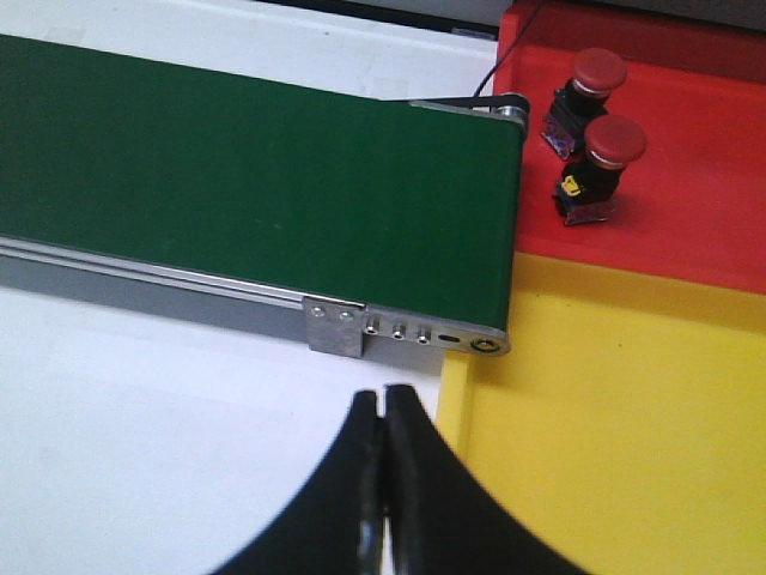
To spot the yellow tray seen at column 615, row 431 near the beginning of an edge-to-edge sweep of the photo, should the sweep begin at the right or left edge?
Right

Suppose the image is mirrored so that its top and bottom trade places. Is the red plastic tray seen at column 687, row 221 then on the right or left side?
Right

